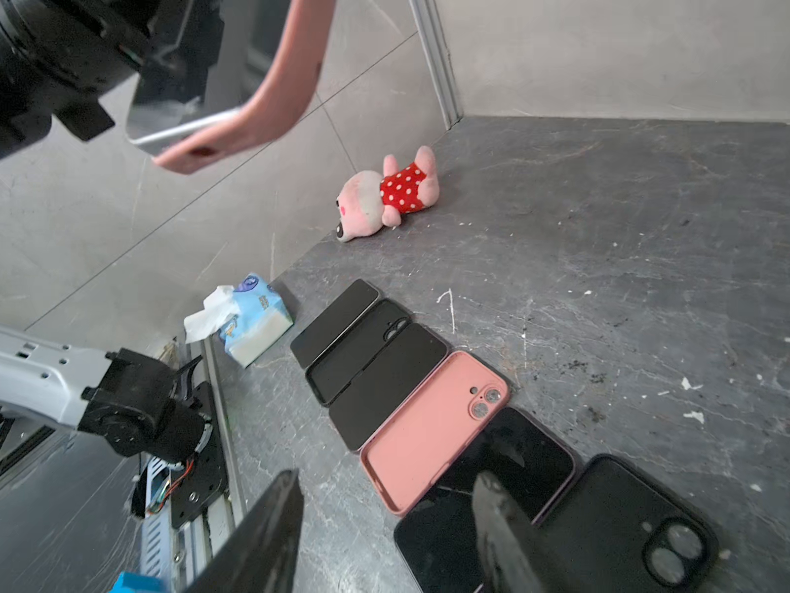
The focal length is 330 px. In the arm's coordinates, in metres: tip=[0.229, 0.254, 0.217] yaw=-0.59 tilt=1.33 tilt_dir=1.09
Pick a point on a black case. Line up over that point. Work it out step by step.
Black case: pixel (329, 375)
Where the gripper would land: below the picture
Gap right in the picture ≈ -0.176 m
Gap up in the picture ≈ 0.219 m
Picture right, in the arm's axes = (cos(yaw), sin(yaw)) = (cos(-0.59), sin(-0.59)) = (0.831, -0.556)
Picture up, in the arm's axes = (-sin(yaw), cos(yaw)) = (0.556, 0.831)
Move = gap right × picture right + gap up × picture up = -0.176 × (0.831, -0.556) + 0.219 × (0.556, 0.831) = (-0.024, 0.280) m
New position = tip + move = (0.229, 0.254) + (-0.024, 0.280) = (0.205, 0.534) m
Distance to move = √((-0.024)² + 0.280²) = 0.281 m
Lined up before moving (within 0.02 m)? 0.281 ≥ 0.02, so no
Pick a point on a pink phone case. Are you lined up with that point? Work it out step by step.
Pink phone case: pixel (424, 435)
Where the gripper would land: below the picture
Gap right in the picture ≈ -0.053 m
Gap up in the picture ≈ 0.119 m
Picture right, in the arm's axes = (cos(yaw), sin(yaw)) = (cos(-0.59), sin(-0.59)) = (0.831, -0.556)
Picture up, in the arm's axes = (-sin(yaw), cos(yaw)) = (0.556, 0.831)
Move = gap right × picture right + gap up × picture up = -0.053 × (0.831, -0.556) + 0.119 × (0.556, 0.831) = (0.022, 0.128) m
New position = tip + move = (0.229, 0.254) + (0.022, 0.128) = (0.251, 0.382) m
Distance to move = √(0.022² + 0.128²) = 0.130 m
Lined up (within 0.02 m)? 0.130 ≥ 0.02, so no
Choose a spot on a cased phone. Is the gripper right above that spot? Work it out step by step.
Cased phone: pixel (345, 310)
Where the gripper would land: below the picture
Gap right in the picture ≈ -0.160 m
Gap up in the picture ≈ 0.320 m
Picture right, in the arm's axes = (cos(yaw), sin(yaw)) = (cos(-0.59), sin(-0.59)) = (0.831, -0.556)
Picture up, in the arm's axes = (-sin(yaw), cos(yaw)) = (0.556, 0.831)
Move = gap right × picture right + gap up × picture up = -0.160 × (0.831, -0.556) + 0.320 × (0.556, 0.831) = (0.045, 0.355) m
New position = tip + move = (0.229, 0.254) + (0.045, 0.355) = (0.274, 0.609) m
Distance to move = √(0.045² + 0.355²) = 0.358 m
Lined up (within 0.02 m)? 0.358 ≥ 0.02, so no
